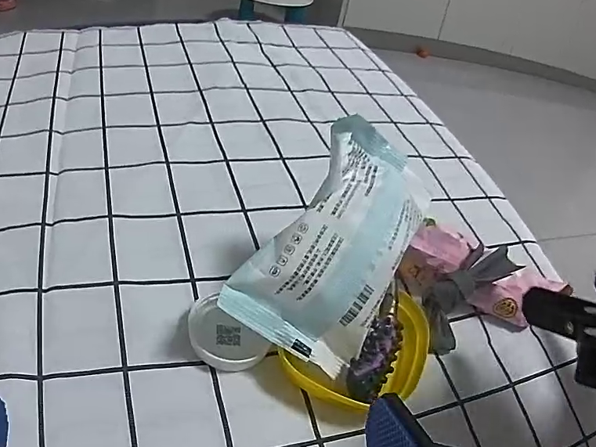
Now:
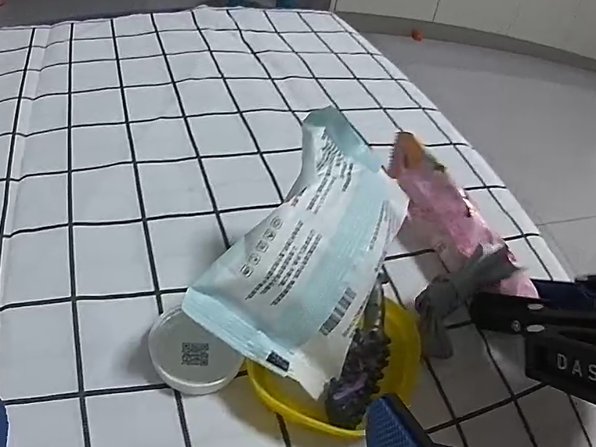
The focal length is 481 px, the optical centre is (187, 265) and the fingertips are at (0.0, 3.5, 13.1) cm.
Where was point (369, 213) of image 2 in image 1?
[389, 216]
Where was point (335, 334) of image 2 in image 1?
[353, 325]
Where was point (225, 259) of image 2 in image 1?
[255, 260]
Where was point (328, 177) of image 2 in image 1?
[352, 182]
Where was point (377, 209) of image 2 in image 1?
[397, 211]
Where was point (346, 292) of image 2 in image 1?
[364, 288]
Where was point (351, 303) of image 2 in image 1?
[368, 298]
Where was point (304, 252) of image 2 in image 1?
[327, 253]
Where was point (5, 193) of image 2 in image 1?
[45, 186]
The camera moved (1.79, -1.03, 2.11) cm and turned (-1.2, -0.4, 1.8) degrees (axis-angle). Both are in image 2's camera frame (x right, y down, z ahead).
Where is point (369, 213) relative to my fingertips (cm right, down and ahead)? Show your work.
Same point in image 1: (389, 216)
Lens distortion: too large to triangulate
Estimated depth: about 17.0 cm
Right of the camera: about 6.8 cm
Down from the camera: about -1.9 cm
From the fingertips = (right, down, depth) - fingertips = (6.8, -1.9, 17.0) - (0.0, 3.5, 13.1) = (6.8, -5.4, 3.9) cm
Is that point where the fingertips would close? no
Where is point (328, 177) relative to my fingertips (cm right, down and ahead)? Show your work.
Same point in image 1: (352, 182)
Lens distortion: too large to triangulate
Estimated depth: about 16.8 cm
Right of the camera: about 5.1 cm
Down from the camera: about -3.2 cm
From the fingertips = (right, down, depth) - fingertips = (5.1, -3.2, 16.8) - (0.0, 3.5, 13.1) = (5.1, -6.7, 3.7) cm
Is that point where the fingertips would close? no
